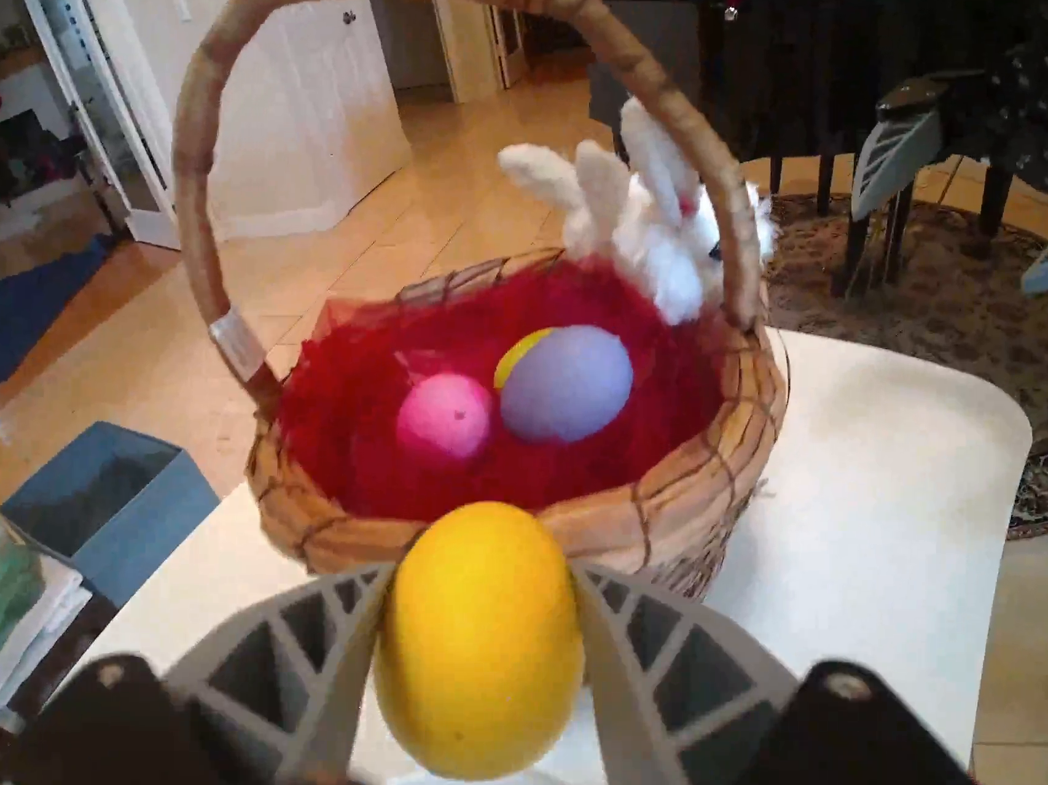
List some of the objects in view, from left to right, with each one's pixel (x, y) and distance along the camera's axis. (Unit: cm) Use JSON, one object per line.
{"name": "blue fabric box", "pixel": [113, 504], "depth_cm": 144.0}
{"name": "pink egg", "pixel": [445, 418], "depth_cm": 23.1}
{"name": "purple egg", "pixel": [575, 380], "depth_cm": 21.1}

